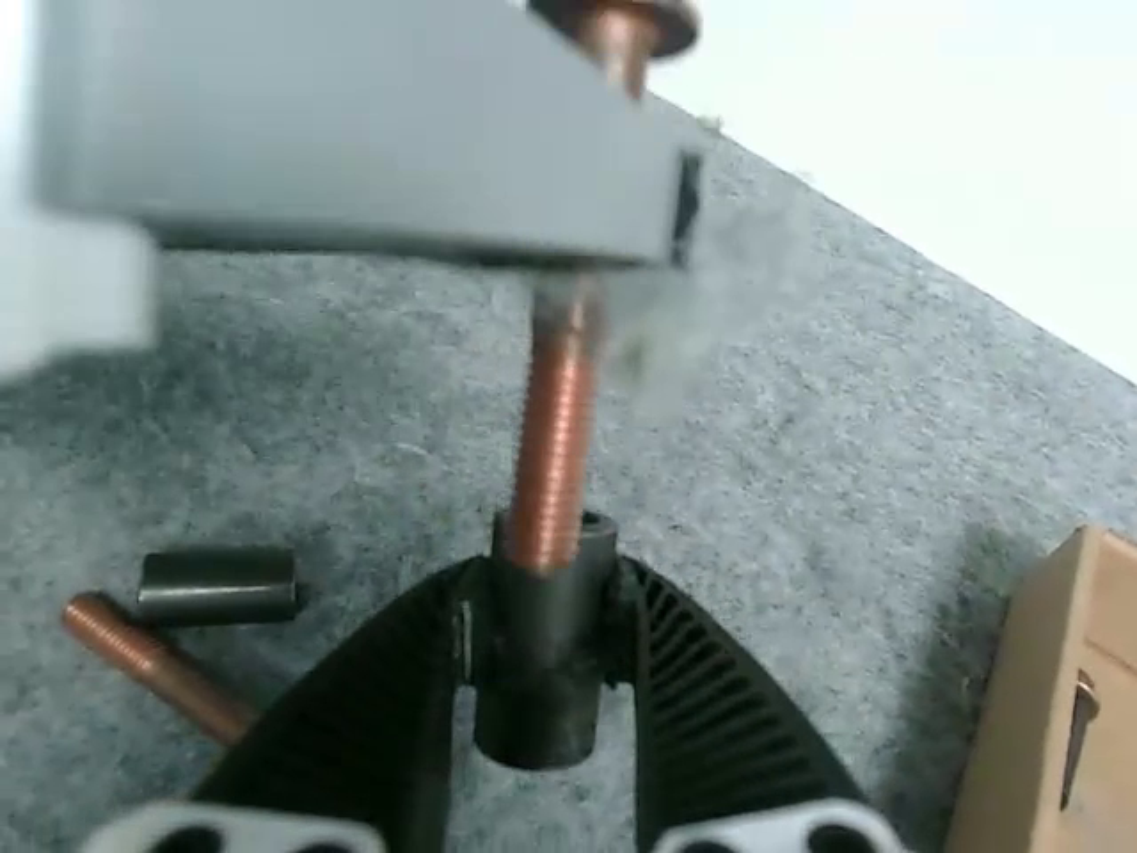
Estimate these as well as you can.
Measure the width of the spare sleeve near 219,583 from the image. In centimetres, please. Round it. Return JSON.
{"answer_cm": 2}
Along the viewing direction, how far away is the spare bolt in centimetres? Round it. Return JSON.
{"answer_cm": 18}
